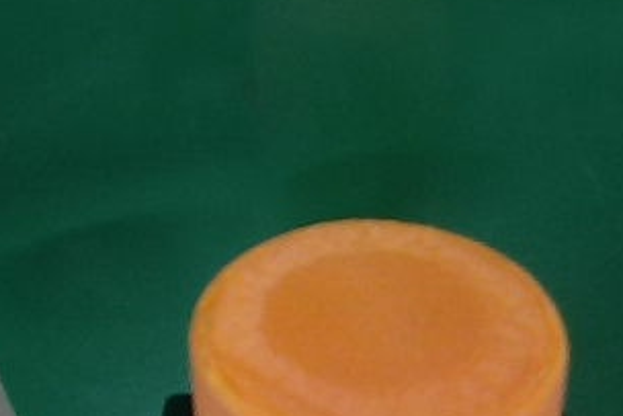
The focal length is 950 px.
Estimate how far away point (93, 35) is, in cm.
16.4
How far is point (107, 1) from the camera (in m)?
0.162
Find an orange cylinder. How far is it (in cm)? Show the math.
Pixel: (380, 361)
Endpoints: (195, 405), (562, 405)
Span in pixels = 562 - 195 = 367 px
Real span ~ 4.8 cm
Depth = focal length * real span / span in pixels = 950 * 4.8 / 367 = 12.4 cm
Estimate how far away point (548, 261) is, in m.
0.178
